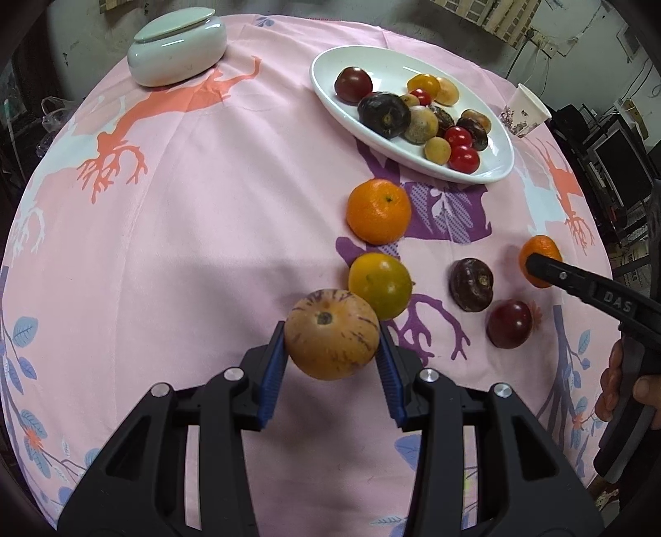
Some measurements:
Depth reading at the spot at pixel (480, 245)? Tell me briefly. Somewhere near 20.2 cm.
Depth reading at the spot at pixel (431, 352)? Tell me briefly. Somewhere near 15.9 cm.
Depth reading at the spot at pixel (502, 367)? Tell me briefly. Somewhere near 16.5 cm.
